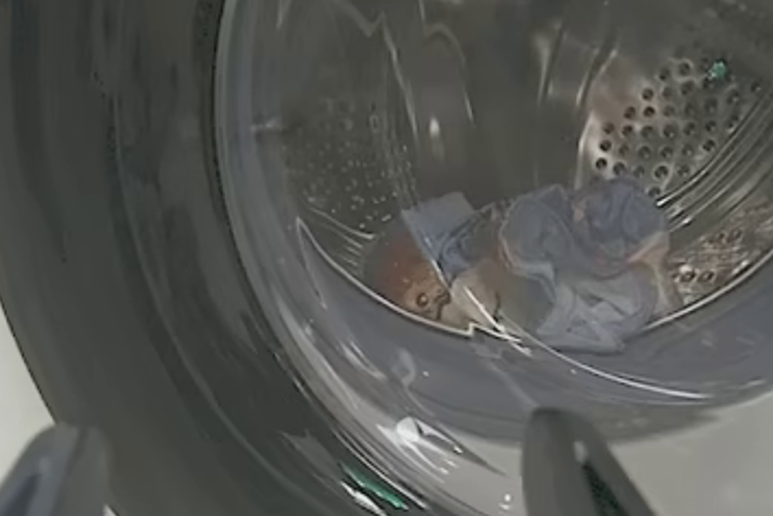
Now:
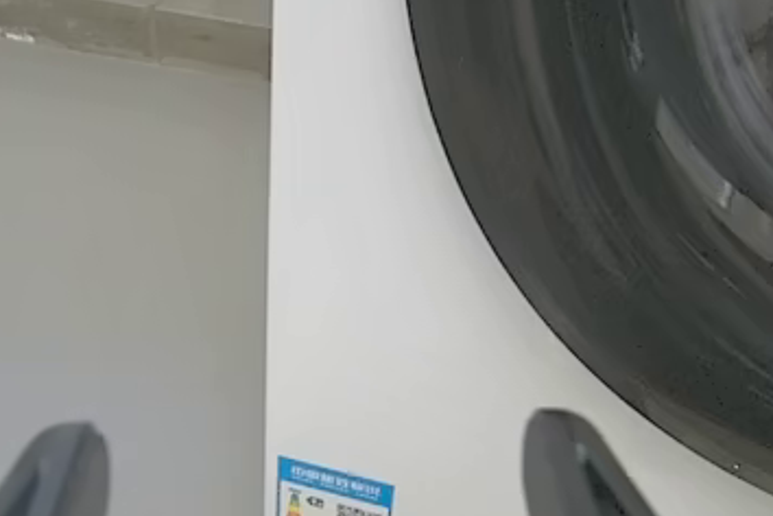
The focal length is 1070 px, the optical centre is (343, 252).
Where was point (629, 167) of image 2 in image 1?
[212, 346]
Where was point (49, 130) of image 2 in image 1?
out of view
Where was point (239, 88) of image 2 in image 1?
out of view
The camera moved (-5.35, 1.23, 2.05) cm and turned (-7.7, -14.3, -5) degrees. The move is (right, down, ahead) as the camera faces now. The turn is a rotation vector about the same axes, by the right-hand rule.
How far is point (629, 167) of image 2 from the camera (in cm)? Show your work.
In image 1: (212, 346)
Lens distortion: small
Without the rotation = (212, 346) rotated by (7.7, 14.3, 5) degrees = (479, 201)
Shift in x = 479 - 629 = -150 px
Pixels from centre = 479 - 343 = 136 px
Depth = (focal length * move right - pixels from centre * move ahead) / shift = (1070 * (-5.35) - 136 * 2.05) / (-150) = (-5724.5 - 278.8) / (-150) = -6003.3 / (-150) = 40.0 cm
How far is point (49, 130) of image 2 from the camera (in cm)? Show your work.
In image 1: out of view, so can't triangulate
Depth by eye ~ 112.9 cm
